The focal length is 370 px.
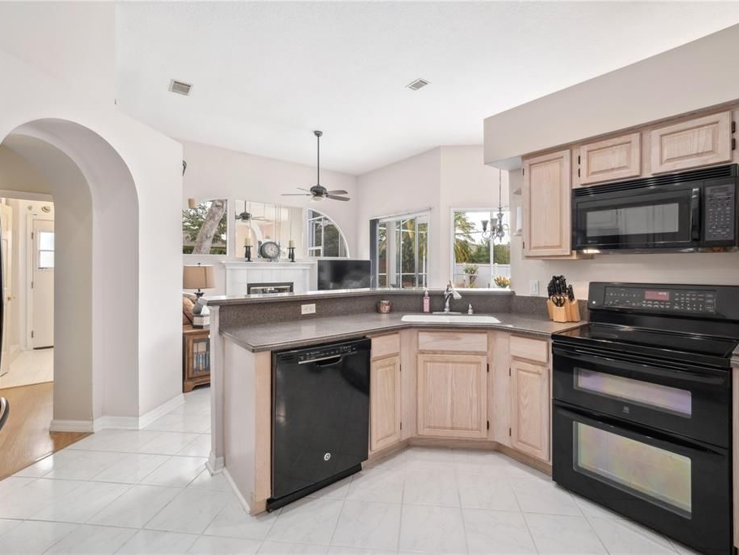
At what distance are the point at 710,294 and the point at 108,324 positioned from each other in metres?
4.18

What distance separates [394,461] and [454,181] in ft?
15.0

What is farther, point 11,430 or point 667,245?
point 11,430

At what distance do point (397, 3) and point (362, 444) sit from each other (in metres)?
3.00

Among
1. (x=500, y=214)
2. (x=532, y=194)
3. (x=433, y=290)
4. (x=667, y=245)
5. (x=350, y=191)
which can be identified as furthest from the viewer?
(x=350, y=191)

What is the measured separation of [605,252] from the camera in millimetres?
2395

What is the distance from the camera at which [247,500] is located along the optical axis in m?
1.97

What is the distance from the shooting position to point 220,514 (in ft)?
6.39

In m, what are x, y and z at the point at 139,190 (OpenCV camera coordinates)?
(-1.82, -0.69, 3.01)

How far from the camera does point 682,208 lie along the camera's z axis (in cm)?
191

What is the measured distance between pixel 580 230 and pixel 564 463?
144 cm

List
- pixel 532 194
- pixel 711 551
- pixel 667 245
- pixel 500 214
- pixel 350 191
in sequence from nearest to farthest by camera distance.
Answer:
pixel 711 551, pixel 667 245, pixel 532 194, pixel 500 214, pixel 350 191

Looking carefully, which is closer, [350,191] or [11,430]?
[11,430]

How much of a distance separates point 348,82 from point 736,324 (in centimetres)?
368

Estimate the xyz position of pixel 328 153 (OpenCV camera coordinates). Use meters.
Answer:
(-0.67, -2.11, 6.27)

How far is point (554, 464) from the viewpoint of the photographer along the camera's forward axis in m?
2.11

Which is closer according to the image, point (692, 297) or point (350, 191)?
point (692, 297)

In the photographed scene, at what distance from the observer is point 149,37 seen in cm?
307

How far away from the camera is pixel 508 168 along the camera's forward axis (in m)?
3.00

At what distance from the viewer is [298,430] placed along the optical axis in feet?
6.49

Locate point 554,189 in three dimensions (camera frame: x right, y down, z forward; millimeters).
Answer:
(1296, -618, 2489)

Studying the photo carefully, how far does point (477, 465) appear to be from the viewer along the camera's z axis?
2363 mm

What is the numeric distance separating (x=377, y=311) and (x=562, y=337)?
58.2 inches
